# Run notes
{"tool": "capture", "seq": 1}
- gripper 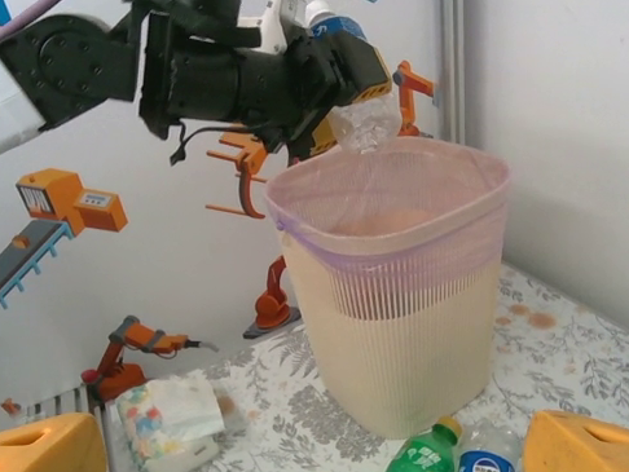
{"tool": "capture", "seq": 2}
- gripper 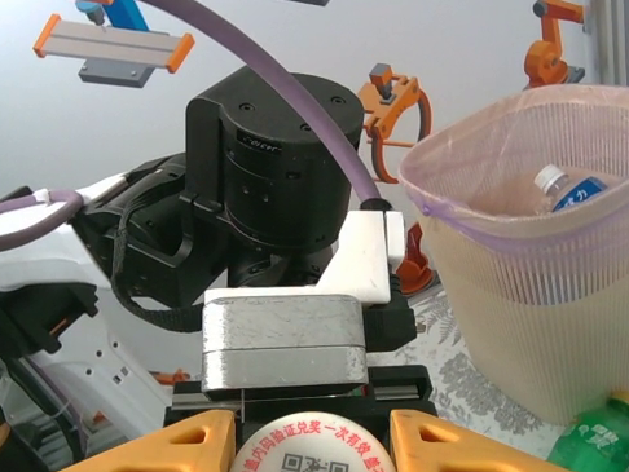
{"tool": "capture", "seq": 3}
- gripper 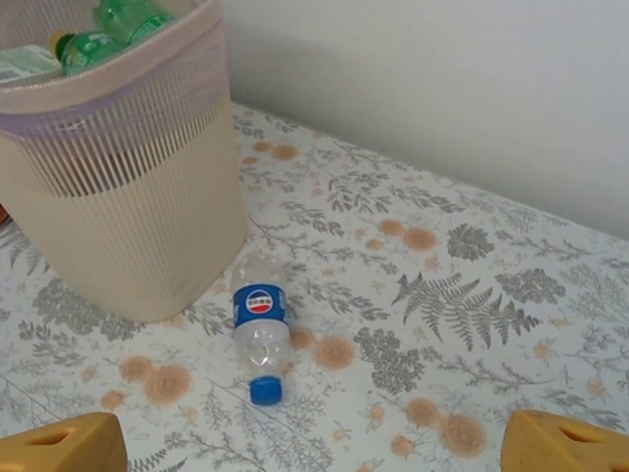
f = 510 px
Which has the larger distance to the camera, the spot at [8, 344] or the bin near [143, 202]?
The spot at [8, 344]
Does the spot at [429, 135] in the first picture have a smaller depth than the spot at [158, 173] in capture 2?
No
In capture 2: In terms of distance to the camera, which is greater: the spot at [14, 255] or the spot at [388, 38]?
The spot at [388, 38]
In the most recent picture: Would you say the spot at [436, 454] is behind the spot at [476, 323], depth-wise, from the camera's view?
No
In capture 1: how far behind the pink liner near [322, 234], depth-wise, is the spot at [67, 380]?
0.310 meters
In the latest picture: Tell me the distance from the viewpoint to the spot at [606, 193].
0.651 meters
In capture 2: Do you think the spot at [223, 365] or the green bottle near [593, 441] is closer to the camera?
The spot at [223, 365]
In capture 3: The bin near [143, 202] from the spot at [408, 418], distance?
0.314 meters
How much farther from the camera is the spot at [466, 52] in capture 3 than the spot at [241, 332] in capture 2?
0.537 meters
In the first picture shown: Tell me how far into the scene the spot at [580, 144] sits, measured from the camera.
0.765 meters
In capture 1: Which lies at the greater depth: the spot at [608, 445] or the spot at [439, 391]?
The spot at [439, 391]
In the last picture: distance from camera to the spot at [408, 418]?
0.473 meters
